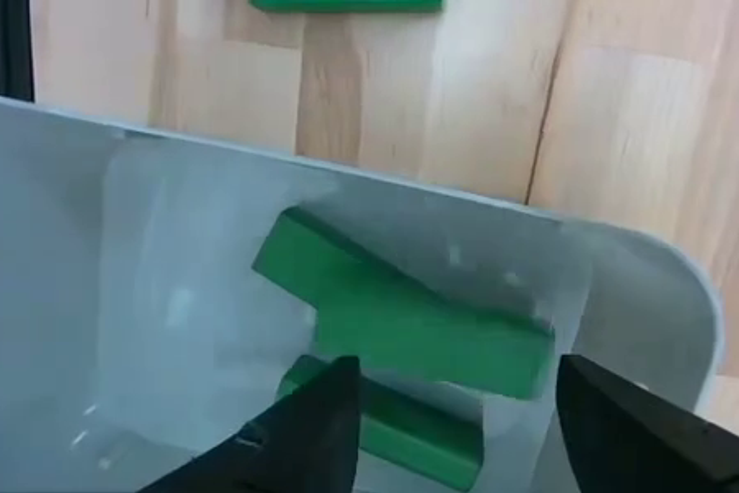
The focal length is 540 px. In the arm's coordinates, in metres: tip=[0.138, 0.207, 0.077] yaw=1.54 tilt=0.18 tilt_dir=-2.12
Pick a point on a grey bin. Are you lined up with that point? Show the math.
Grey bin: pixel (63, 165)
Spot straight below the gripper: (488, 281)
Error right in the picture ≈ -0.135 m
Error up in the picture ≈ 0.041 m
Picture right, in the arm's axes = (cos(yaw), sin(yaw)) = (cos(1.54), sin(1.54)) = (0.031, 1.000)
Picture up, in the arm's axes = (-sin(yaw), cos(yaw)) = (-1.000, 0.031)
Move = error right × picture right + error up × picture up = -0.135 × (0.031, 1.000) + 0.041 × (-1.000, 0.031) = (-0.045, -0.134) m
Goal = tip + move = (0.138, 0.207) + (-0.045, -0.134) = (0.093, 0.073) m
Length of the move = √((-0.045)² + (-0.134)²) = 0.141 m
Lined up (within 0.02 m)? 0.141 ≥ 0.02, so no
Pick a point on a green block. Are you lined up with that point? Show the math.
Green block: pixel (398, 336)
Spot straight below the gripper: (488, 281)
Error right in the picture ≈ -0.027 m
Error up in the picture ≈ -0.011 m
Picture right, in the arm's axes = (cos(yaw), sin(yaw)) = (cos(1.54), sin(1.54)) = (0.031, 1.000)
Picture up, in the arm's axes = (-sin(yaw), cos(yaw)) = (-1.000, 0.031)
Move = error right × picture right + error up × picture up = -0.027 × (0.031, 1.000) + (-0.011) × (-1.000, 0.031) = (0.010, -0.027) m
Goal = tip + move = (0.138, 0.207) + (0.010, -0.027) = (0.148, 0.180) m
Length of the move = √(0.010² + (-0.027)²) = 0.029 m
Lined up (within 0.02 m)? 0.029 ≥ 0.02, so no
